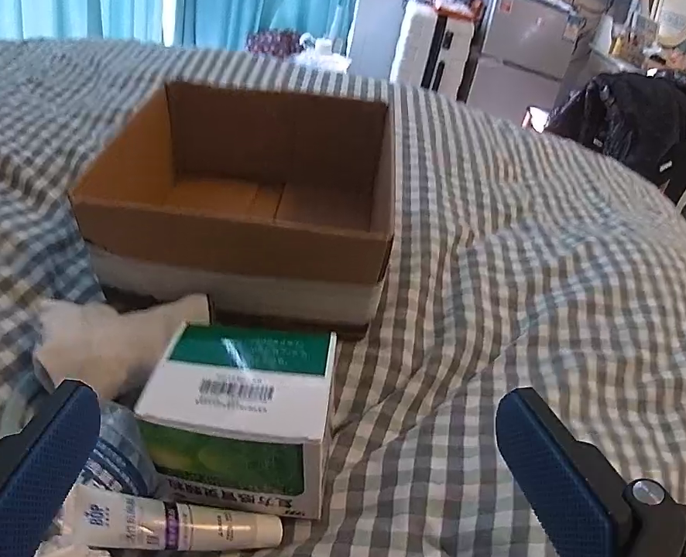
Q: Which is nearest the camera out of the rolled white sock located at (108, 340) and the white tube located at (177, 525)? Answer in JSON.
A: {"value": "white tube"}
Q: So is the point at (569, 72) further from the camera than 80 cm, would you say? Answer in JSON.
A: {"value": true}
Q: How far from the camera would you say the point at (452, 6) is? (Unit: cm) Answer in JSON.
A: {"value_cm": 163.9}
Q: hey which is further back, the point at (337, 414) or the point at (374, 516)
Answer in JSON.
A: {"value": "point at (337, 414)"}
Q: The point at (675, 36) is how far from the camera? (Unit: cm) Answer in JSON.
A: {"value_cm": 173.1}
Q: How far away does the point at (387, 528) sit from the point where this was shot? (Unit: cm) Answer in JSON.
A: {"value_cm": 22.2}
